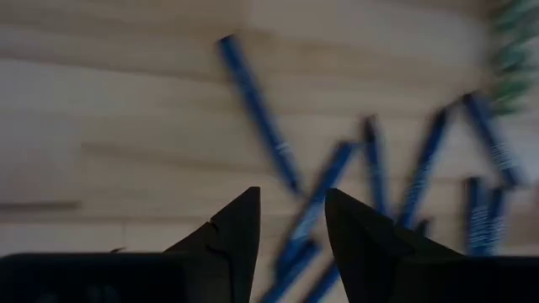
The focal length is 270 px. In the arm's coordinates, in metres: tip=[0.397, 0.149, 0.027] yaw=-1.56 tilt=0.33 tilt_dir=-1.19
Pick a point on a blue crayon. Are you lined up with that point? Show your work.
Blue crayon: pixel (304, 224)
Where the gripper would land: (271, 176)
Error right in the picture ≈ 0.020 m
Error up in the picture ≈ -0.030 m
Picture right, in the arm's axes = (cos(yaw), sin(yaw)) = (cos(-1.56), sin(-1.56)) = (0.011, -1.000)
Picture up, in the arm's axes = (-sin(yaw), cos(yaw)) = (1.000, 0.011)
Move = error right * picture right + error up * picture up = 0.020 * (0.011, -1.000) + (-0.030) * (1.000, 0.011) = (-0.030, -0.020) m
Goal = tip + move = (0.397, 0.149) + (-0.030, -0.020) = (0.367, 0.129) m
Length of the move = sqrt((-0.030)^2 + (-0.020)^2) = 0.036 m
Lined up (within 0.02 m)? 0.036 >= 0.02, so no
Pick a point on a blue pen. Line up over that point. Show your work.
Blue pen: pixel (232, 55)
Where the gripper would land: (271, 176)
Error right in the picture ≈ -0.018 m
Error up in the picture ≈ 0.058 m
Picture right, in the arm's axes = (cos(yaw), sin(yaw)) = (cos(-1.56), sin(-1.56)) = (0.011, -1.000)
Picture up, in the arm's axes = (-sin(yaw), cos(yaw)) = (1.000, 0.011)
Move = error right * picture right + error up * picture up = -0.018 * (0.011, -1.000) + 0.058 * (1.000, 0.011) = (0.058, 0.019) m
Goal = tip + move = (0.397, 0.149) + (0.058, 0.019) = (0.455, 0.168) m
Length of the move = sqrt(0.058^2 + 0.019^2) = 0.061 m
Lined up before the move (within 0.02 m)? 0.061 >= 0.02, so no
